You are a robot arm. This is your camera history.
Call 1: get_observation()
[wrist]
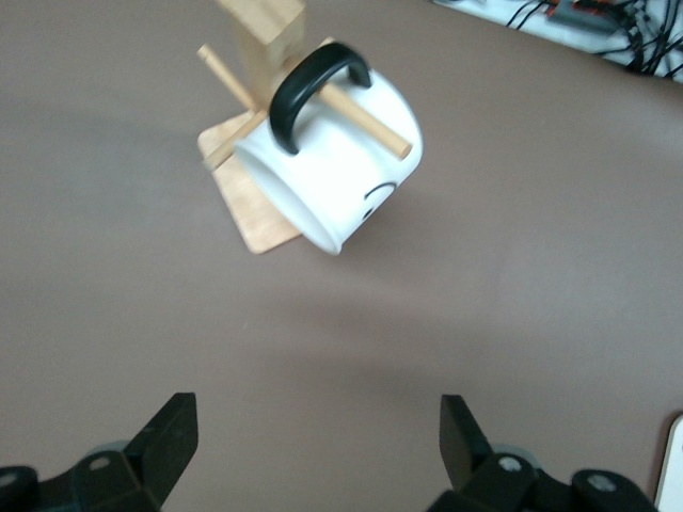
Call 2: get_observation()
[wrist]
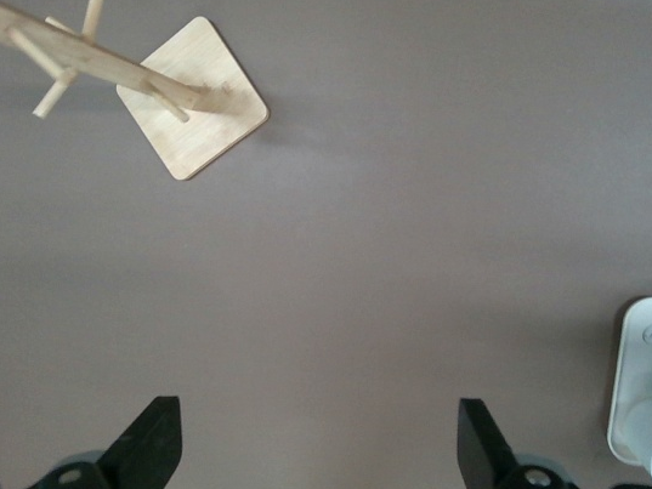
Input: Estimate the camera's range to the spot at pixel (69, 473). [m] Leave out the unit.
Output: 0.107
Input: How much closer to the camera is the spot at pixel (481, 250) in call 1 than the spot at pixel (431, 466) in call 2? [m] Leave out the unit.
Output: 0.097
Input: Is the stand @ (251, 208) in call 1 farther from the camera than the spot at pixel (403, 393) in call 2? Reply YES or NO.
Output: NO
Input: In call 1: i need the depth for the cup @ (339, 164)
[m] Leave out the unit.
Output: 0.230
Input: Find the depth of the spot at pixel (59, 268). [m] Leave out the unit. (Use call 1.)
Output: 0.485
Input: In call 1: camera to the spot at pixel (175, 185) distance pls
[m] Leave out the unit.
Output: 0.501
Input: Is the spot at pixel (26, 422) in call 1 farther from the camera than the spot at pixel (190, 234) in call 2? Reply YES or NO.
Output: NO
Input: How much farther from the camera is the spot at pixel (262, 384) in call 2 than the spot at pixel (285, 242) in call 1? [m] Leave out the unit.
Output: 0.158
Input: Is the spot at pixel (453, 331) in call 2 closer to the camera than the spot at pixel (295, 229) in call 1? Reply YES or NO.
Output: NO
